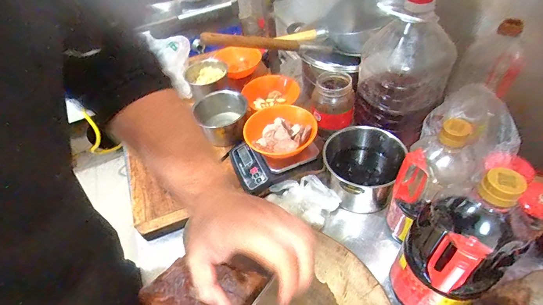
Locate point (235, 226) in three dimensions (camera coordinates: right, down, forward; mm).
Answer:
(-34, 70, 288)

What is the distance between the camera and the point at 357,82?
0.682 metres

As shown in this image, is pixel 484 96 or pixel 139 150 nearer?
pixel 139 150

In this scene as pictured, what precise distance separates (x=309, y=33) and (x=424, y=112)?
36.9 cm

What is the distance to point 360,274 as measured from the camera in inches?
18.19

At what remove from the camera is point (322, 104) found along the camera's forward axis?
2.329 ft

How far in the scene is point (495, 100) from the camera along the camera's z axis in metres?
0.520

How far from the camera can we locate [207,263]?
298mm

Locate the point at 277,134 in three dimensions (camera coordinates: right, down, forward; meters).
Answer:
(0.013, -0.036, 0.606)

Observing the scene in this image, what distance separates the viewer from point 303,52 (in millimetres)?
789

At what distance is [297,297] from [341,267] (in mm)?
80

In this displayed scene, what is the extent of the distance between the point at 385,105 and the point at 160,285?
0.521 meters

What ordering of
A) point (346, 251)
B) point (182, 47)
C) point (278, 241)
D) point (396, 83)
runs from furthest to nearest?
point (182, 47), point (396, 83), point (346, 251), point (278, 241)

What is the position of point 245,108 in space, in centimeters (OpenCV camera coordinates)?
(-6.8, -11.2, 78.5)

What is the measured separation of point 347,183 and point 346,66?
315mm

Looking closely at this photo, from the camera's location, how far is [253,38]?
0.765m

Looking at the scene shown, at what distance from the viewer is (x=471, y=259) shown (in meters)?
0.327

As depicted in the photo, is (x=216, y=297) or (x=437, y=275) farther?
(x=437, y=275)

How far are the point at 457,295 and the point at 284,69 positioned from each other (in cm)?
82.4

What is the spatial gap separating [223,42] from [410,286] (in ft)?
2.116

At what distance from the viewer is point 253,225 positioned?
0.289m

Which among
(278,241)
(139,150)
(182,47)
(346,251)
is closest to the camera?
(278,241)

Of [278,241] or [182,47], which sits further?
[182,47]
